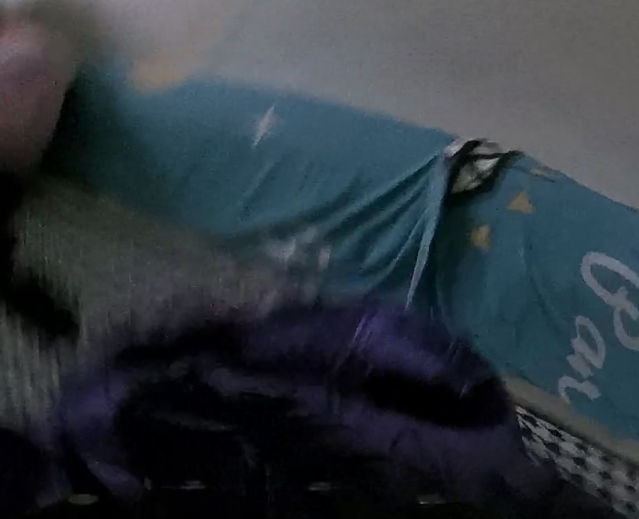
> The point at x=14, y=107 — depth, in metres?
Roughly 0.483 m.
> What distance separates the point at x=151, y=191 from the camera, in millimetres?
Approximately 538 mm.
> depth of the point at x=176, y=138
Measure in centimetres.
The point at x=176, y=138 sits about 53.0 cm away.
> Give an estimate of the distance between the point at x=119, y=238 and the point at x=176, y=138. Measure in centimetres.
Straight line: 12.8 cm.
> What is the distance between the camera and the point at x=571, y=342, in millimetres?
The depth is 373 mm.
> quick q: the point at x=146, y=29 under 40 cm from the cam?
nope
